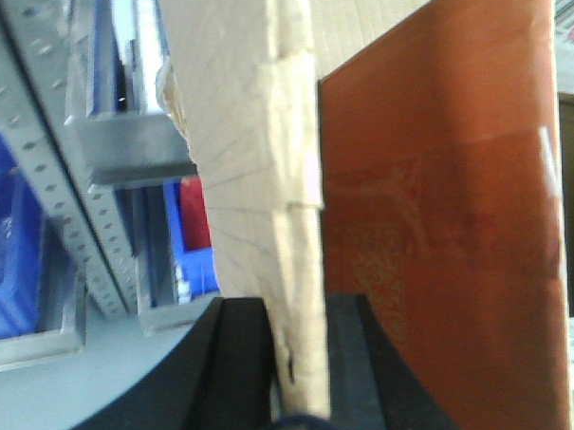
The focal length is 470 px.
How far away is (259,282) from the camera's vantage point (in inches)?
4.20

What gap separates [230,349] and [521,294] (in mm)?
74

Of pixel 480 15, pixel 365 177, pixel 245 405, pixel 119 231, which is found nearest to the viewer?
pixel 245 405

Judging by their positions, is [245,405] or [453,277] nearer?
[245,405]

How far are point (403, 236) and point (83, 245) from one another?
29.35 inches

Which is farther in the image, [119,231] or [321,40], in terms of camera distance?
[119,231]

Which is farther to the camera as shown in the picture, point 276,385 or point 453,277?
point 453,277

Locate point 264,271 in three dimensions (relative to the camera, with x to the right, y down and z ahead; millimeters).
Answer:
(-5, 12, 100)

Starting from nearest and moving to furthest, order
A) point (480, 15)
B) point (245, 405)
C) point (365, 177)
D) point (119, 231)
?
point (245, 405) → point (480, 15) → point (365, 177) → point (119, 231)

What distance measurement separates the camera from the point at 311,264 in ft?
0.27

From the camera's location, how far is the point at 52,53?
1.411ft

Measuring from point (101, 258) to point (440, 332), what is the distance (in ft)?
2.58

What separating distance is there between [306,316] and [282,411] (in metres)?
0.02

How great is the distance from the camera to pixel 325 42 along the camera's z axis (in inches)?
9.12

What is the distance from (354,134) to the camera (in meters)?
0.19

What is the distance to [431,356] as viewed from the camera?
0.531 feet

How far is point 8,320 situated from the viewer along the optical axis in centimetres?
73.3

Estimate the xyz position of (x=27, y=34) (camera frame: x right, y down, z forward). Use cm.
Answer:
(-23.1, -16.1, 41.1)

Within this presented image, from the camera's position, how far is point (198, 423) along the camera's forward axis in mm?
73

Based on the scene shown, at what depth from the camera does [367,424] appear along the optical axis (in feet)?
0.23

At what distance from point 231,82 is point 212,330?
5.6 cm

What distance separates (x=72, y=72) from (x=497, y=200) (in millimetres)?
440

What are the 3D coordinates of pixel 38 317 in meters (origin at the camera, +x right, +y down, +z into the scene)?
(-0.420, 0.173, 0.803)
